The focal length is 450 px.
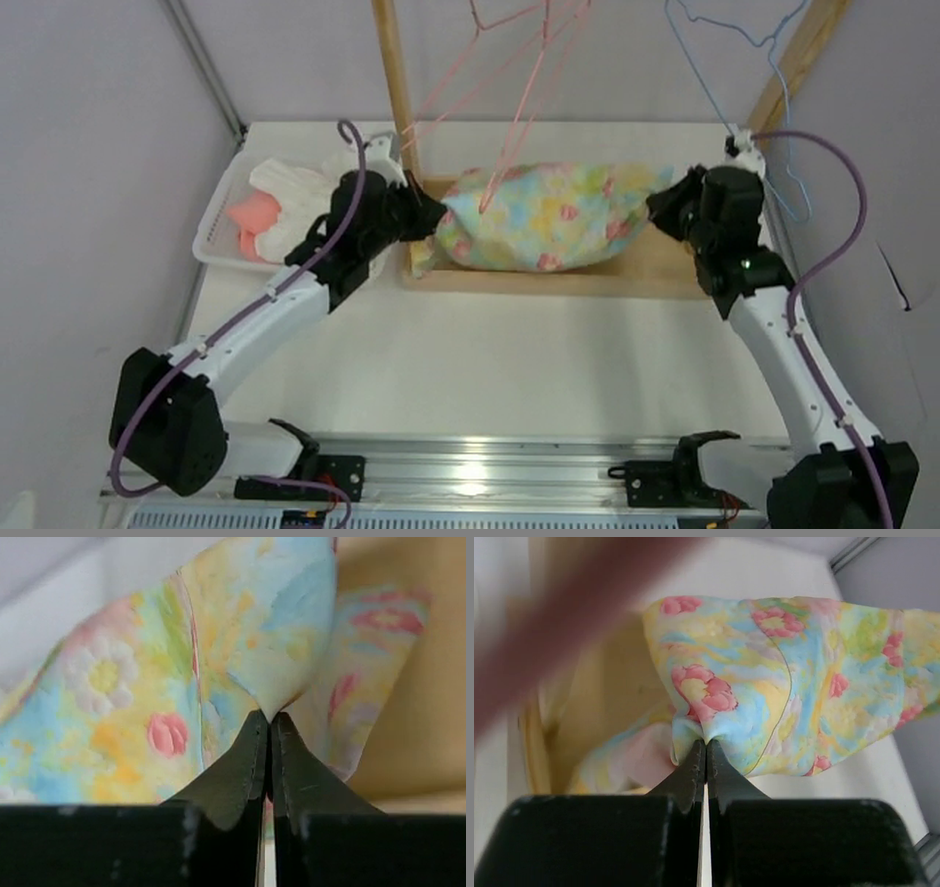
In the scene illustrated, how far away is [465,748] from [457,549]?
17.7cm

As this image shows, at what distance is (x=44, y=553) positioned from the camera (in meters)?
0.647

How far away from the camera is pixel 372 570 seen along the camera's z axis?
0.428m

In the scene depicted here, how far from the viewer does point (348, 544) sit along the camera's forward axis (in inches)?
18.30

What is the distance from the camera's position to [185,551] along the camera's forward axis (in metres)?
0.639

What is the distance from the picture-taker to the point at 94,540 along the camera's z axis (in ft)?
2.075

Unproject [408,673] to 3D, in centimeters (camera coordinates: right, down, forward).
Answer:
(15.5, -3.3, 39.1)

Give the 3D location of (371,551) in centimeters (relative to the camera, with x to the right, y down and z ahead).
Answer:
(13.5, -15.6, 43.2)

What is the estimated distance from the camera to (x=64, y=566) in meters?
0.676

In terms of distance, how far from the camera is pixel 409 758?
375mm

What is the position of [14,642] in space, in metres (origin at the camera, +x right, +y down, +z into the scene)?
(-0.387, -0.125, 0.837)

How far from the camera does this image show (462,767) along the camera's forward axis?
34.9cm

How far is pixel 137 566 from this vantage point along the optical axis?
2.251 ft
